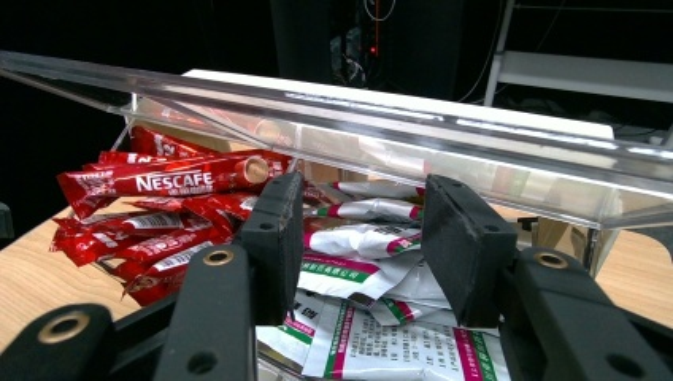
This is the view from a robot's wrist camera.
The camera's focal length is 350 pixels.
The point at <389, 50> has a depth from the camera of one thousand six hundred ninety-three millimetres.
The point at <280, 362> has a depth from the camera of one hundred thirty-six millimetres.
The point at <515, 297> has a depth from the camera of sixty-eight millimetres.
